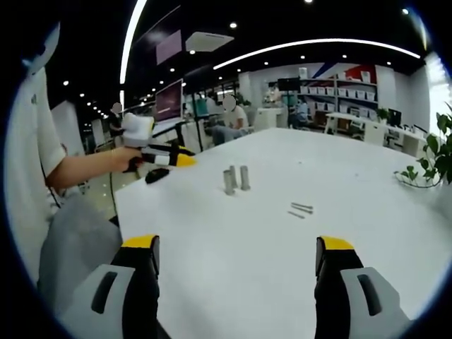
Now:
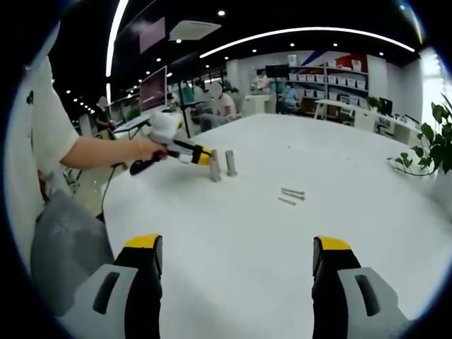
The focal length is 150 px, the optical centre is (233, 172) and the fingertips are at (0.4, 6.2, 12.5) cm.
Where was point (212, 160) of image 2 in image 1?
[228, 175]
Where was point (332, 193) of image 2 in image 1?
[339, 208]
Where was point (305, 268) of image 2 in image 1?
[309, 276]
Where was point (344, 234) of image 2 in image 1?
[348, 239]
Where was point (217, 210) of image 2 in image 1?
[230, 222]
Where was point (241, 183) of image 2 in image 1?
[253, 196]
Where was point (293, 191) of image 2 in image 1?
[302, 206]
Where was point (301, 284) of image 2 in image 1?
[305, 290]
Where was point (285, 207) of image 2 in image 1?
[294, 220]
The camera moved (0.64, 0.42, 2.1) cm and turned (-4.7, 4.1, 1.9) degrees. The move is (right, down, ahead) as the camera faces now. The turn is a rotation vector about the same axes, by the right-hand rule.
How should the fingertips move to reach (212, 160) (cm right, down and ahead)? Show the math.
Same point in image 1: (228, 175)
Lens distortion: small
With the camera's turn undone = (228, 175) rotated by (4.7, -4.1, -1.9) degrees = (217, 163)
Shift in x = 217 − 212 = 5 px, too small to triangulate
Depth by eye ≈ 34.2 cm
Right of the camera = (x − centre x) × depth / focal length = (212 − 233) × 34.2 / 150 = -4.8 cm
Down from the camera = (y − centre y) × depth / focal length = (160 − 172) × 34.2 / 150 = -2.7 cm
From the fingertips = (right, down, depth) − fingertips = (-4.8, -2.7, 34.2) − (0.4, 6.2, 12.5) = (-5.2, -8.9, 21.7) cm
Is that point where the fingertips would close? no
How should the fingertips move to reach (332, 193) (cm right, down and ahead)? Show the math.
Same point in image 1: (339, 208)
Lens distortion: too large to triangulate
Depth by eye ≈ 27.4 cm
Right of the camera ≈ 21.8 cm
Down from the camera ≈ 4.6 cm
From the fingertips = (right, down, depth) − fingertips = (21.8, 4.6, 27.4) − (0.4, 6.2, 12.5) = (21.4, -1.6, 14.9) cm
Is that point where the fingertips would close? no
